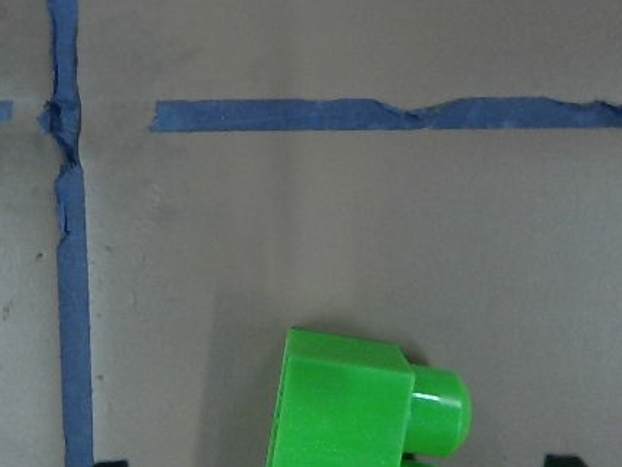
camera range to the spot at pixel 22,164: 22 centimetres.
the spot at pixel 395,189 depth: 22 centimetres.
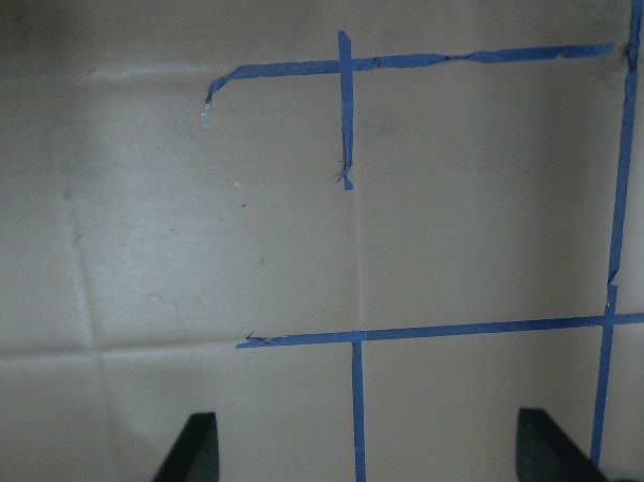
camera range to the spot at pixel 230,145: 42 centimetres.
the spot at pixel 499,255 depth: 44 centimetres.
